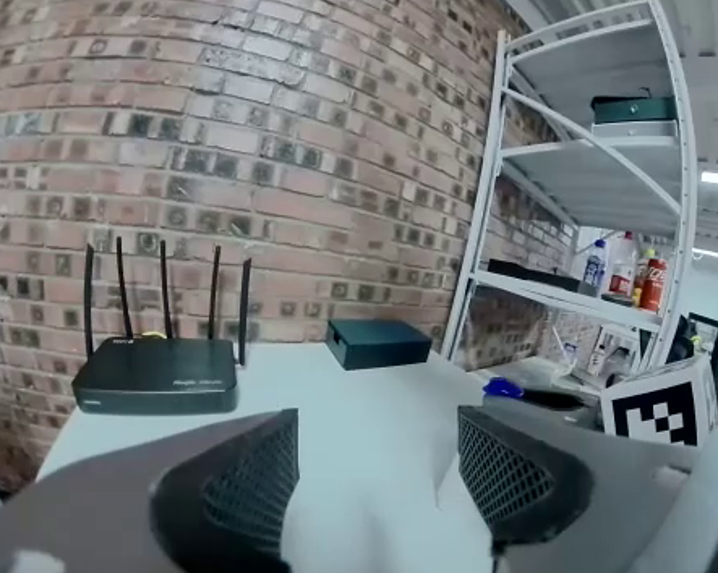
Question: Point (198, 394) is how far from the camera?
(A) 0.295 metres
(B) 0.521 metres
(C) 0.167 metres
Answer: A

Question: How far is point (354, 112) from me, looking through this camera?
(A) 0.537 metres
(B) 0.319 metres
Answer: A

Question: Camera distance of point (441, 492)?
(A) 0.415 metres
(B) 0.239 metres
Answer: B

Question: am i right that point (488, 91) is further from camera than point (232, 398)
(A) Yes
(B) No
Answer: A

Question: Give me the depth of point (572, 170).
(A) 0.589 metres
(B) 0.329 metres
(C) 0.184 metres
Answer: A

